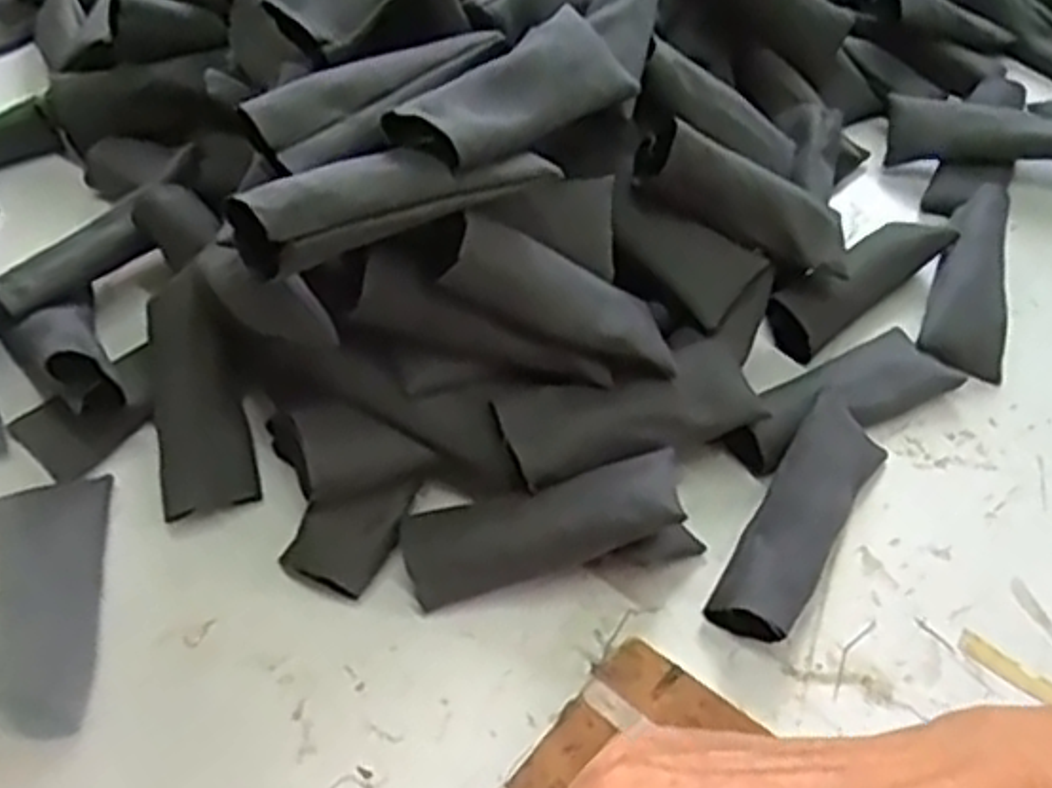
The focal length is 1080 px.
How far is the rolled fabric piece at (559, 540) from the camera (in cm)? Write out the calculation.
Edges: (405, 567), (677, 496)
True size ~ 10.6 cm
Apparent size = sqrt((677 - 405)**2 + (567 - 496)**2) = 281 px
Distance from the camera = focal length * true size / apparent size = 1080 * 10.6 / 281 = 40.7 cm
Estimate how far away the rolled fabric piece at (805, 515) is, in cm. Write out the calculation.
Edges: (853, 416), (735, 635)
True size ~ 9.7 cm
Apparent size = sqrt((853 - 735)**2 + (635 - 416)**2) = 249 px
Distance from the camera = focal length * true size / apparent size = 1080 * 9.7 / 249 = 42.1 cm
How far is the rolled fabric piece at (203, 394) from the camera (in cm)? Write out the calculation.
Edges: (172, 276), (218, 511)
True size ~ 9.8 cm
Apparent size = sqrt((218 - 172)**2 + (511 - 276)**2) = 239 px
Distance from the camera = focal length * true size / apparent size = 1080 * 9.8 / 239 = 44.3 cm
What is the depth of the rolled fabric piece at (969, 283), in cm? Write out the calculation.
Edges: (991, 182), (968, 376)
True size ~ 9.3 cm
Apparent size = sqrt((991 - 968)**2 + (376 - 182)**2) = 195 px
Distance from the camera = focal length * true size / apparent size = 1080 * 9.3 / 195 = 51.5 cm
